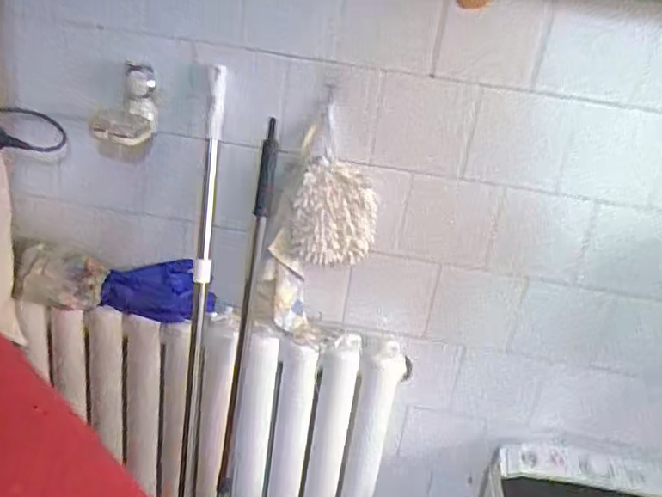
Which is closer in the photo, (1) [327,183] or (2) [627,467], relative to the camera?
(1) [327,183]

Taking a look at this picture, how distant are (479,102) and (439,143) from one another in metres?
0.20

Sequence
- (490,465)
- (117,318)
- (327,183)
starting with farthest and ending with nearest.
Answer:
(490,465)
(117,318)
(327,183)

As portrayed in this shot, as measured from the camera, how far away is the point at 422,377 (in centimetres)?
104.7

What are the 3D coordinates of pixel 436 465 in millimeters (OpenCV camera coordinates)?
(205, 423, 1137)

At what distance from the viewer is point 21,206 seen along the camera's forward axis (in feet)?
3.29

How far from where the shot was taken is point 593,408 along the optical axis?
1043 mm

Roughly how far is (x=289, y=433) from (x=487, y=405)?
0.36 metres

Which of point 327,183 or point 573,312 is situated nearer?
point 327,183

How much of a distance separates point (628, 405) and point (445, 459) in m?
0.35

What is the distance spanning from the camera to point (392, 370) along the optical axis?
3.161 ft

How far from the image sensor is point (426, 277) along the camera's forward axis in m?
1.00

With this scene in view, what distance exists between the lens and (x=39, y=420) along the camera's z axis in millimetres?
245

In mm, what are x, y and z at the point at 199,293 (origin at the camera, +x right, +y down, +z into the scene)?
(-214, 73, 948)

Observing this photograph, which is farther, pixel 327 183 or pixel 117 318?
pixel 117 318

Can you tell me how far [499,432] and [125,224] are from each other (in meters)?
0.76

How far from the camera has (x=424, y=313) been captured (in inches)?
40.03

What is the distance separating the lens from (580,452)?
3.424ft

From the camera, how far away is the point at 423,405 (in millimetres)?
1087

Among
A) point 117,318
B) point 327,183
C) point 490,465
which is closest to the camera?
point 327,183

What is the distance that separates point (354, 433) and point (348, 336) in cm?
20.6

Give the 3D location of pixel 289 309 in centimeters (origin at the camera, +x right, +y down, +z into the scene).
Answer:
(-6.9, 10.0, 96.6)

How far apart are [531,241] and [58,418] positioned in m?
0.87
